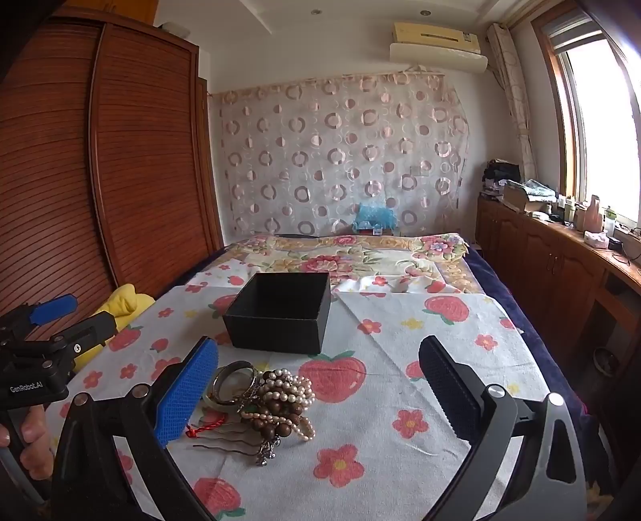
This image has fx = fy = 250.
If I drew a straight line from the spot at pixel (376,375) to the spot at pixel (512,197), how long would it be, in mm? 1789
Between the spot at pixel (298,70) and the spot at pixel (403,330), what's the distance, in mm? 2324
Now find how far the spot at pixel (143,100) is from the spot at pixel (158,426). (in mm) 1293
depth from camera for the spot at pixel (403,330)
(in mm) 330
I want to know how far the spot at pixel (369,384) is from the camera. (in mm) 252
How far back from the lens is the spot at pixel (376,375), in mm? 264
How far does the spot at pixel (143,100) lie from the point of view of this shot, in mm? 705
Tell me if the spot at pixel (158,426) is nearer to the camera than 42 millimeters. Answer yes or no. No
